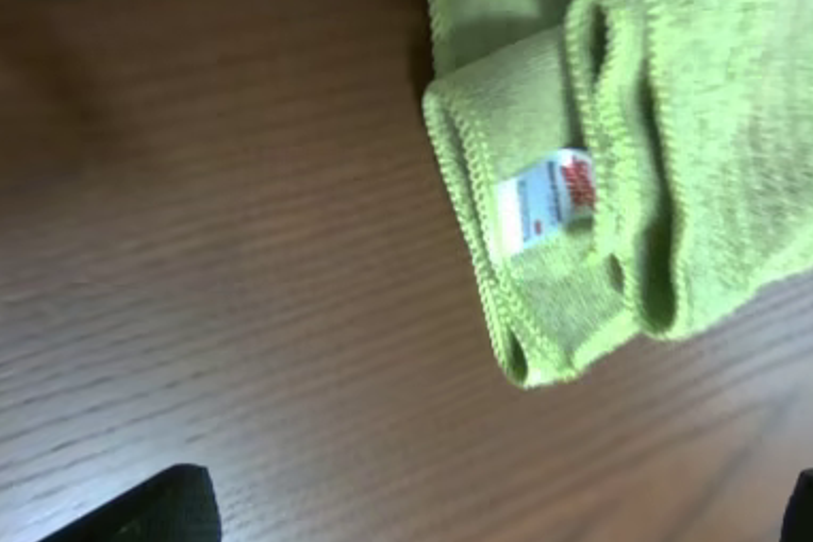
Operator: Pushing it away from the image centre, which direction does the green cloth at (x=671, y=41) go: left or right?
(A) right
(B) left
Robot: A
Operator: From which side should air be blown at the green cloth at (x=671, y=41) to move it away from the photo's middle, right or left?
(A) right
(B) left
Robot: B
